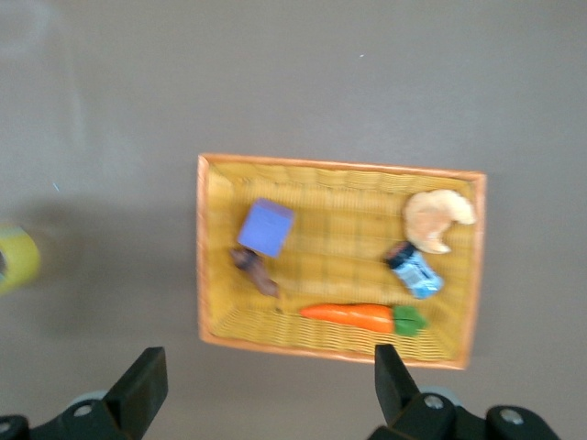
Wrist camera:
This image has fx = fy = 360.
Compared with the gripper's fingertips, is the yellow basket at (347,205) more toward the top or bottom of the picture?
top
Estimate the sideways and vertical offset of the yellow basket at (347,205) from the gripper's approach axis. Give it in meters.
0.094 m right; 0.039 m up
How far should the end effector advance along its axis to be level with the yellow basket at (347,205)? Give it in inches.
15.3 in
